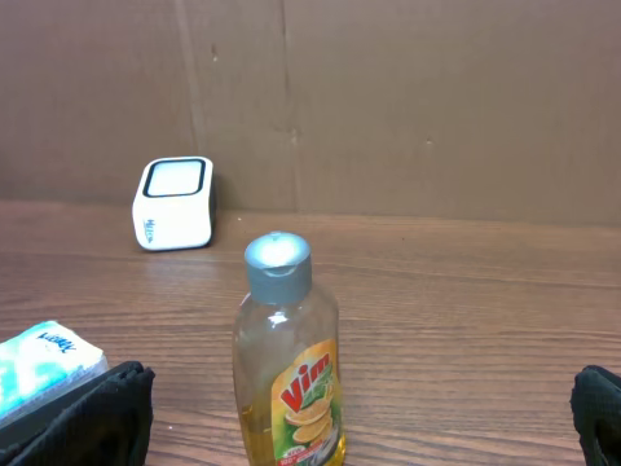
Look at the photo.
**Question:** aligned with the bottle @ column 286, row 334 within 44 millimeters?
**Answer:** No

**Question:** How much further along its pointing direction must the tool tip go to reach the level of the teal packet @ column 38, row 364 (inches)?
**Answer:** 3.2 inches more.

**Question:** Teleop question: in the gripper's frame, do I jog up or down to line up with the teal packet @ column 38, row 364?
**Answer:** You'd move down.

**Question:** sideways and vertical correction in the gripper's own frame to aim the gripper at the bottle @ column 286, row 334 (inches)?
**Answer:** The gripper should go 1.7 inches to the left and 2.4 inches down.

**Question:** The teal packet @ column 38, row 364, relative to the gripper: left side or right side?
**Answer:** The teal packet @ column 38, row 364? left.

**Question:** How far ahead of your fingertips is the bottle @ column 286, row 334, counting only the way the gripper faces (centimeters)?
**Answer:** Roughly 9.3 centimeters.

